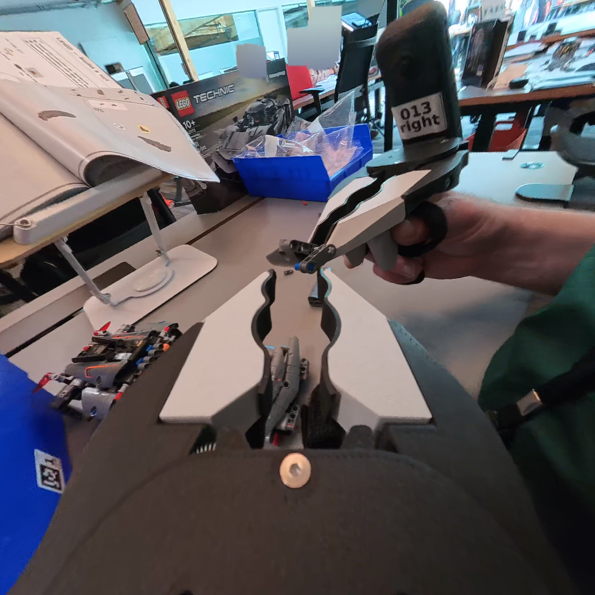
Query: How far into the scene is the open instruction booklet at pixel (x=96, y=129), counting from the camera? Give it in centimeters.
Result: About 35.2 cm
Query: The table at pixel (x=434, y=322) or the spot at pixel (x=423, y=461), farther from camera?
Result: The table at pixel (x=434, y=322)
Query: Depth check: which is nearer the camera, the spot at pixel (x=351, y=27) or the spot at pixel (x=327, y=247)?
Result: The spot at pixel (x=327, y=247)
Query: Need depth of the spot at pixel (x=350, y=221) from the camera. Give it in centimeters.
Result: About 15.6 cm
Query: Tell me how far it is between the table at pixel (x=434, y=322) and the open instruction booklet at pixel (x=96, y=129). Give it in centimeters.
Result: About 51.6 cm
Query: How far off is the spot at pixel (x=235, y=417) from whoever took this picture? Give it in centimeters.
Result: About 6.7 cm
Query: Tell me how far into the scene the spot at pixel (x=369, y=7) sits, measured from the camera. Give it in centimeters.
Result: About 461.9 cm
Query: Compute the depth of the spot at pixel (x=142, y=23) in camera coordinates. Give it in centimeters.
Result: About 314.4 cm
